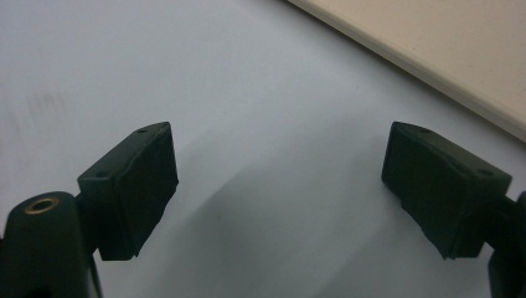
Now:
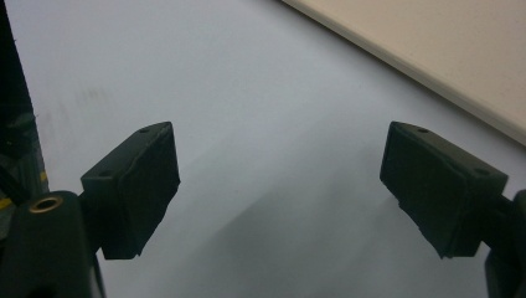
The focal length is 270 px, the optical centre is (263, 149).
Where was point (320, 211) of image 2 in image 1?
[318, 238]
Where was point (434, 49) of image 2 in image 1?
[438, 41]
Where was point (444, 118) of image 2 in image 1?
[453, 123]
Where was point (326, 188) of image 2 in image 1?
[324, 209]
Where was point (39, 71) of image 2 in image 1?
out of view
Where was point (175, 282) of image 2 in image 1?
out of view
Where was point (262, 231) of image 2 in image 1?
[251, 264]
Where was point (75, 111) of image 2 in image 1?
[26, 120]
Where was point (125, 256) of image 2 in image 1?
on the gripper
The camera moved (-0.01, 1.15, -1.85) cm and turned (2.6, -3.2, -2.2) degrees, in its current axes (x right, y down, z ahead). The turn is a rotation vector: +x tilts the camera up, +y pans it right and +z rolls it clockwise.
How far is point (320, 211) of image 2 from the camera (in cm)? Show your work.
Same point in image 1: (318, 238)
Lens distortion: small
Without the rotation = (318, 238) rotated by (-2.6, 3.2, 2.2) degrees = (331, 255)
Parallax in y = 255 - 211 = 44 px
Pixels from centre = 255 - 149 = 106 px
Depth = (focal length * move down - pixels from centre * move ahead) / parallax = (270 * 1.15 - 106 * (-1.85)) / 44 = (310.5 - (-196.1)) / 44 = 506.6 / 44 = 11.5 cm
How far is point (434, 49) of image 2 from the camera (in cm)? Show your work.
Same point in image 1: (438, 41)
Lens distortion: small
Without the rotation = (438, 41) rotated by (-2.6, 3.2, 2.2) degrees = (461, 58)
Parallax in x = 461 - 434 = 27 px
Pixels from centre = 461 - 263 = 198 px
Depth = (focal length * move right - pixels from centre * move ahead) / parallax = (270 * (-0.01) - 198 * (-1.85)) / 27 = (-2.7 - (-366.3)) / 27 = 363.6 / 27 = 13.5 cm
